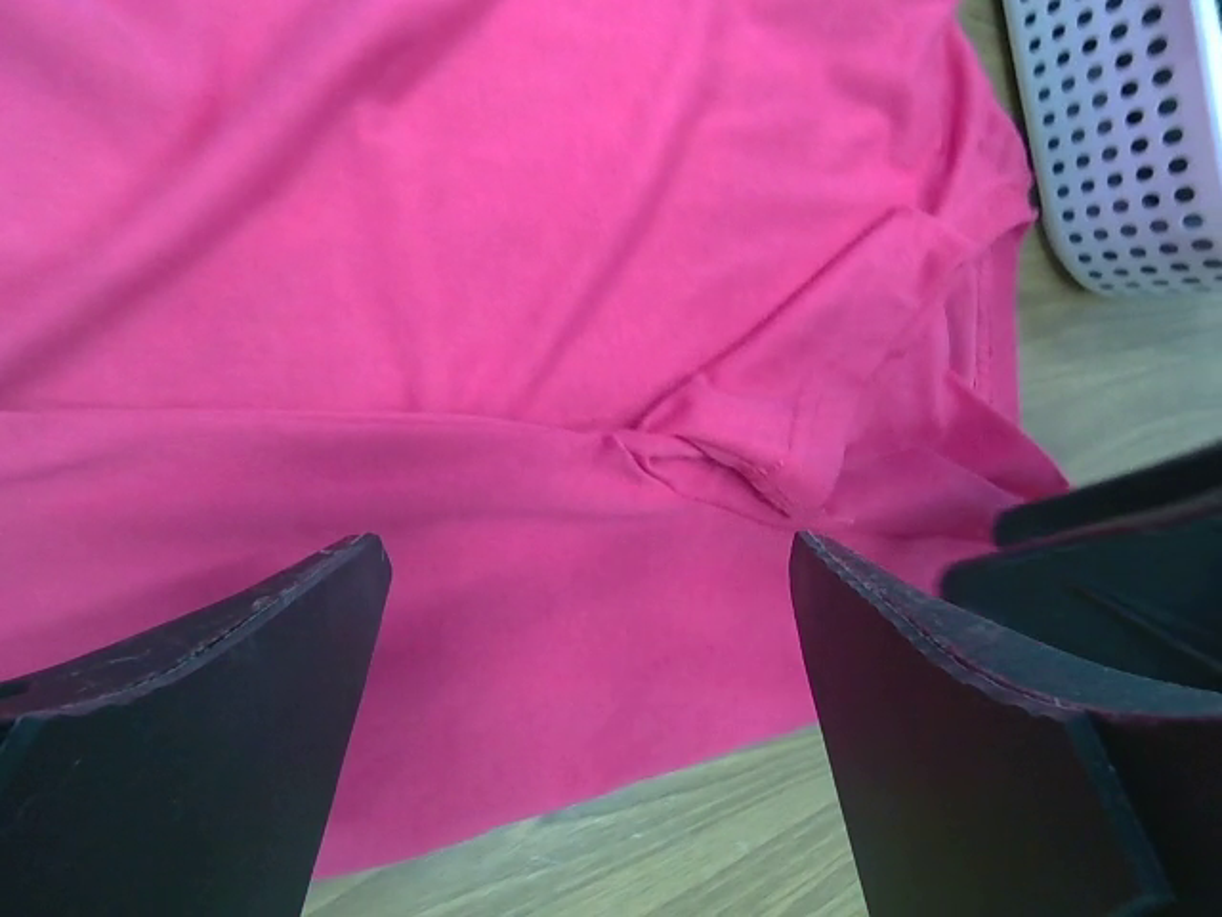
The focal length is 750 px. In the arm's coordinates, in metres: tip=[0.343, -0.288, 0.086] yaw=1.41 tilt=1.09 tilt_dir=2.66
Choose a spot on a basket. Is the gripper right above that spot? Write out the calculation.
Basket: at (1117, 75)
Going straight down, the gripper lands at: (472, 552)
Gap right in the picture ≈ 0.250 m
Gap up in the picture ≈ 0.191 m
Picture right, in the arm's axes = (cos(yaw), sin(yaw)) = (cos(1.41), sin(1.41)) = (0.160, 0.987)
Picture up, in the arm's axes = (-sin(yaw), cos(yaw)) = (-0.987, 0.160)
Move = gap right · picture right + gap up · picture up = 0.250 · (0.160, 0.987) + 0.191 · (-0.987, 0.160) = (-0.149, 0.277) m
Target = tip + move = (0.343, -0.288) + (-0.149, 0.277) = (0.194, -0.011) m
Length of the move = √((-0.149)² + 0.277²) = 0.315 m
Lined up (within 0.02 m)? 0.315 ≥ 0.02, so no
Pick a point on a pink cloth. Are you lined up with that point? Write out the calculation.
Pink cloth: at (587, 297)
Going straight down, the gripper lands at: (472, 552)
Gap right in the picture ≈ 0.033 m
Gap up in the picture ≈ 0.076 m
Picture right, in the arm's axes = (cos(yaw), sin(yaw)) = (cos(1.41), sin(1.41)) = (0.160, 0.987)
Picture up, in the arm's axes = (-sin(yaw), cos(yaw)) = (-0.987, 0.160)
Move = gap right · picture right + gap up · picture up = 0.033 · (0.160, 0.987) + 0.076 · (-0.987, 0.160) = (-0.070, 0.045) m
Target = tip + move = (0.343, -0.288) + (-0.070, 0.045) = (0.273, -0.243) m
Length of the move = √((-0.070)² + 0.045²) = 0.083 m
Lined up (within 0.02 m)? 0.083 ≥ 0.02, so no
